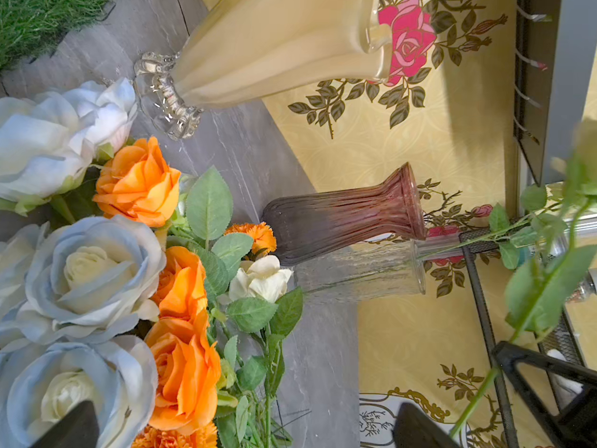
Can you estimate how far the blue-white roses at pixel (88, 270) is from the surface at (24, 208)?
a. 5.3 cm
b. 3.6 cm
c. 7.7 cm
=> a
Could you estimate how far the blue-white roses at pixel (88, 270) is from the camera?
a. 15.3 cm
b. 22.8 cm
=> a
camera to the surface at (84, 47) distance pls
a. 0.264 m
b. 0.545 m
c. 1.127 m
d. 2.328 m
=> a
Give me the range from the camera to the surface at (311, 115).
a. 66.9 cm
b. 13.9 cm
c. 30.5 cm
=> a
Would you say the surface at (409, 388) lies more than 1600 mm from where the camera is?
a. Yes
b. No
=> b
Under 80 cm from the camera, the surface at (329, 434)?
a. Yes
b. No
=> a
